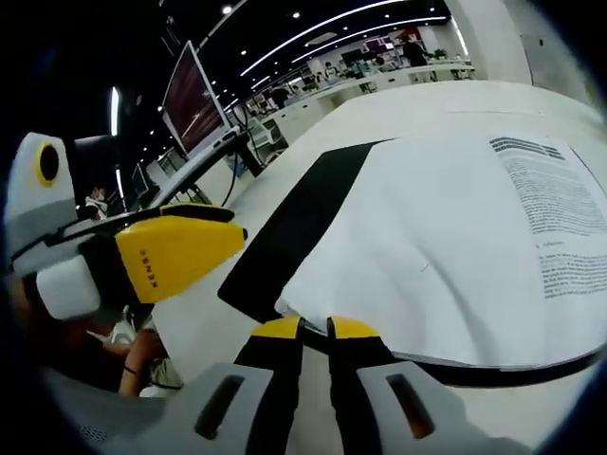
Q: Depth to the point at column 432, row 102, please.
A: ~36.9 cm.
Q: Depth to the point at column 379, row 259, please.
A: ~14.2 cm.
Q: Depth to the point at column 399, row 315, please.
A: ~10.5 cm.
Q: Depth to the point at column 228, row 361, please.
A: ~13.6 cm.
Q: Depth to the point at column 478, row 225, please.
A: ~11.1 cm.
Q: Depth to the point at column 198, row 146, please.
A: ~44.5 cm.
Q: What depth would a depth sensor at the camera report for the point at column 342, row 199?
A: ~22.8 cm.
Q: Find the real distance, not the image one, between the point at column 399, row 315 and the point at column 478, row 225.
A: ~9.1 cm.
